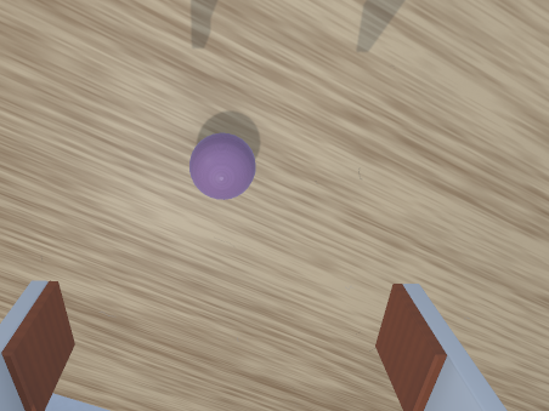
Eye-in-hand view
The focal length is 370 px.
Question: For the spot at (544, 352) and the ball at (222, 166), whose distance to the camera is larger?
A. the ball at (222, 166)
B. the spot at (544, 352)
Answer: B.

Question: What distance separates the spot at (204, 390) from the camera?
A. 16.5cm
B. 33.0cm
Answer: B.

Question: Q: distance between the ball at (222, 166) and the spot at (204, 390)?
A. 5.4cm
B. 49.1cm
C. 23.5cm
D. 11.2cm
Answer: C.

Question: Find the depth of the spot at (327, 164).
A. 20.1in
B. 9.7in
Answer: B.

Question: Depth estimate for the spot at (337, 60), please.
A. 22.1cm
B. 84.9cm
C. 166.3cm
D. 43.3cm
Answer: A.

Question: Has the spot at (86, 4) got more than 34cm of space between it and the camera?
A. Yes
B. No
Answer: B.

